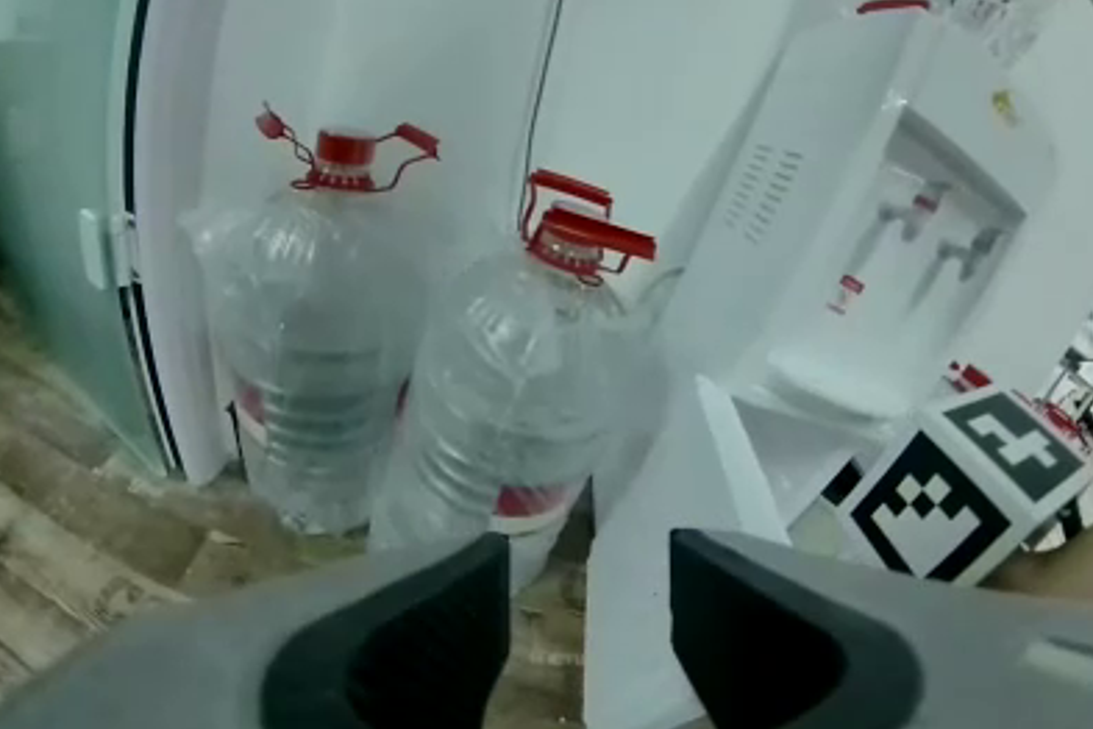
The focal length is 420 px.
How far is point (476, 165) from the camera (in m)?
0.567
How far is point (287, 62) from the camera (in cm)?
40.5
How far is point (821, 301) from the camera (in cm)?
44.5
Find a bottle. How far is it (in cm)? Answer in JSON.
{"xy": [515, 399], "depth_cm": 38.6}
